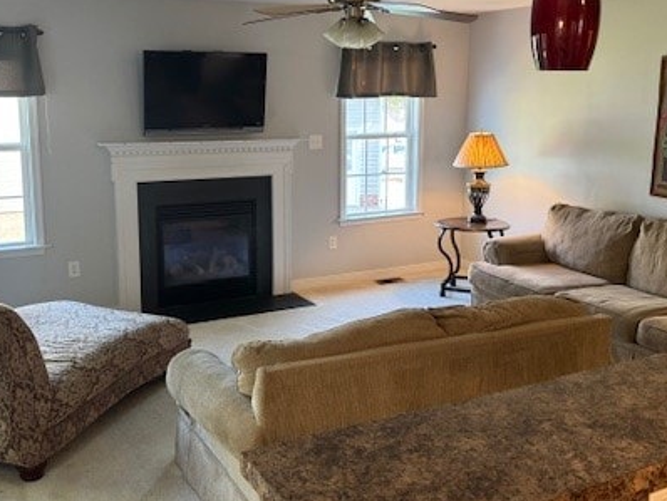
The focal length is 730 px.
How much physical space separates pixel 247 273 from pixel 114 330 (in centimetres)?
209

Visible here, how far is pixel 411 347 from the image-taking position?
106 inches

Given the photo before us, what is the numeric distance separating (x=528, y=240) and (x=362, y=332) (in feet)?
10.3

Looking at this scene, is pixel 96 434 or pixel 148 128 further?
pixel 148 128

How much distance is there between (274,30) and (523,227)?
2693 mm

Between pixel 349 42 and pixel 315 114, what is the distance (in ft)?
8.34

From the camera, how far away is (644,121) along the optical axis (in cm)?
509

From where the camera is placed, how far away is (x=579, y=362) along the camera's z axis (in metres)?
3.04

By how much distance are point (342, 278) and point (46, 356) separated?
3271 mm

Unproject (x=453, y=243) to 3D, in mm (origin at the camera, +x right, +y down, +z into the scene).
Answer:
(1040, -63, 6371)

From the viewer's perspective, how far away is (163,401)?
13.7 ft

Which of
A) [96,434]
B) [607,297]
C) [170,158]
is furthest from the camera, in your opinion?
[170,158]

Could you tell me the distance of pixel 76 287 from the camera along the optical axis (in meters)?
5.39

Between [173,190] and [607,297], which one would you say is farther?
[173,190]

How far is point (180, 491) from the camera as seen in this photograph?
3.26m

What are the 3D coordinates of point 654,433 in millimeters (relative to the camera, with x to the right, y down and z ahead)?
(614, 348, 1428)

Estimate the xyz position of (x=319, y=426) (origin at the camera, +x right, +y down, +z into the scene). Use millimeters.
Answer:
(-50, 607, 2573)

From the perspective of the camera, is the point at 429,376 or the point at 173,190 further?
the point at 173,190

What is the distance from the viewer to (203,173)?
18.5ft

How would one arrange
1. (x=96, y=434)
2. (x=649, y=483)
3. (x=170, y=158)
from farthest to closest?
1. (x=170, y=158)
2. (x=96, y=434)
3. (x=649, y=483)

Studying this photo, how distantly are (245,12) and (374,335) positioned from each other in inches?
144

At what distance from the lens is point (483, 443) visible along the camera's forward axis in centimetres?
138

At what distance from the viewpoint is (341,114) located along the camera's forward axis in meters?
6.15
